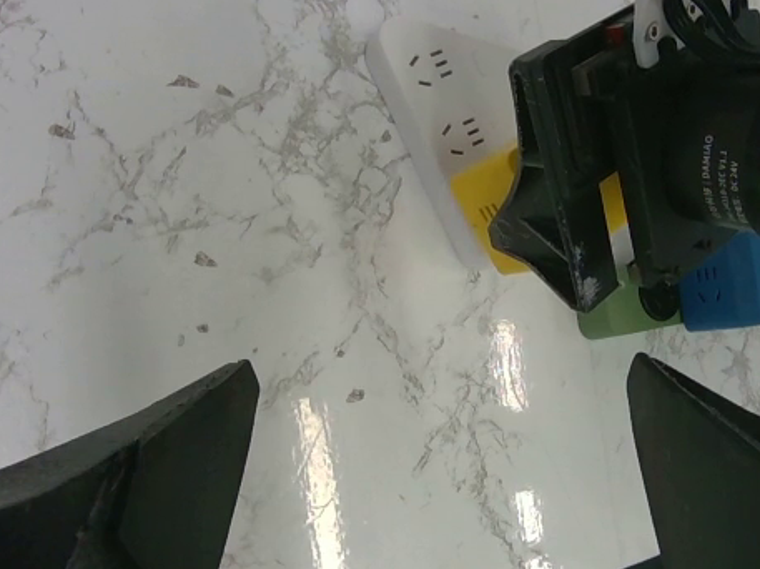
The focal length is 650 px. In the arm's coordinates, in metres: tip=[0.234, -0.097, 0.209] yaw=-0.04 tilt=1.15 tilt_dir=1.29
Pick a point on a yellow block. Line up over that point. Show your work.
Yellow block: pixel (483, 185)
Spot straight below the gripper: (253, 406)
Error right in the picture ≈ 0.092 m
Error up in the picture ≈ 0.108 m
Picture right, in the arm's axes = (cos(yaw), sin(yaw)) = (cos(-0.04), sin(-0.04)) = (0.999, -0.040)
Picture up, in the arm's axes = (-sin(yaw), cos(yaw)) = (0.040, 0.999)
Move = error right * picture right + error up * picture up = 0.092 * (0.999, -0.040) + 0.108 * (0.040, 0.999) = (0.096, 0.104) m
Goal = tip + move = (0.234, -0.097) + (0.096, 0.104) = (0.330, 0.007) m
Length of the move = sqrt(0.096^2 + 0.104^2) = 0.142 m
Lined up already (within 0.02 m)? 0.142 >= 0.02, so no
